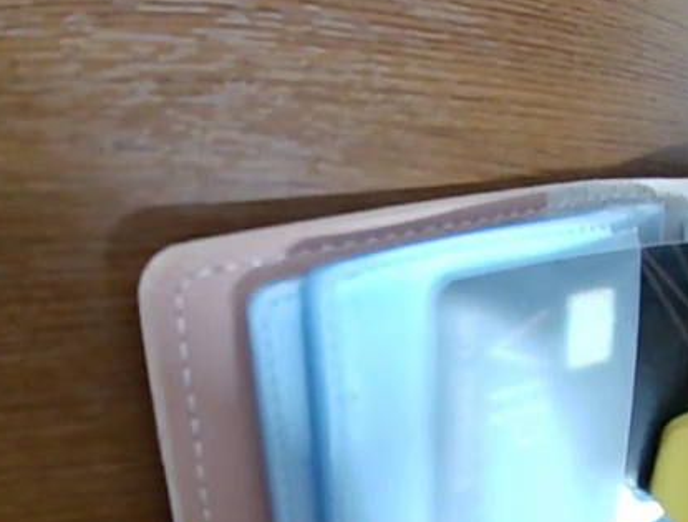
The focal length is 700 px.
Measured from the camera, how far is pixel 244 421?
75 mm

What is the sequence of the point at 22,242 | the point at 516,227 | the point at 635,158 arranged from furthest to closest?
1. the point at 635,158
2. the point at 516,227
3. the point at 22,242

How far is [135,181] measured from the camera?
69mm

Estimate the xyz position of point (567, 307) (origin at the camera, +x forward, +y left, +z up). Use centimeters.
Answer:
(8.9, -3.0, -0.6)

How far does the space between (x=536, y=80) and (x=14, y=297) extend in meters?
0.07

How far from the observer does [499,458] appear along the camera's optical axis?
0.293 ft

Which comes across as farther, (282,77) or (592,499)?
(592,499)

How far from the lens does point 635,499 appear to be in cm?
10.5

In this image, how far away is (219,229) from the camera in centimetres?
7.5

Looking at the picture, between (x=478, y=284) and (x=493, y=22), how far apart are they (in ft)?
0.12

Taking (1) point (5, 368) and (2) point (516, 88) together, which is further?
(2) point (516, 88)

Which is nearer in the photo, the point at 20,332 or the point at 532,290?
the point at 20,332

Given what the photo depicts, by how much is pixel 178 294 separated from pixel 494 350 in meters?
0.04

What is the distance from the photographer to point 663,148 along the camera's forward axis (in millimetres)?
111

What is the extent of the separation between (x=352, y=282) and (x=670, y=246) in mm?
53

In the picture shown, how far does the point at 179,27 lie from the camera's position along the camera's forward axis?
0.07m

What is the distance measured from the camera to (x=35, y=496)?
6.9cm

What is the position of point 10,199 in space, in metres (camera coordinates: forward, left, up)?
(0.063, 0.033, 0.006)

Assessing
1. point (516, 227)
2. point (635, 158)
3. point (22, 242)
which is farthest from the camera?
point (635, 158)

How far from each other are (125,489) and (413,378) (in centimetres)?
3.6

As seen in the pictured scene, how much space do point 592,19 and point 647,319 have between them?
0.150ft

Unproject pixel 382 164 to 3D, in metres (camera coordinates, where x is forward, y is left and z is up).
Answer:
(0.083, -0.005, 0.011)

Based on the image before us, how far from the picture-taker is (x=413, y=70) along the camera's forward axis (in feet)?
0.27
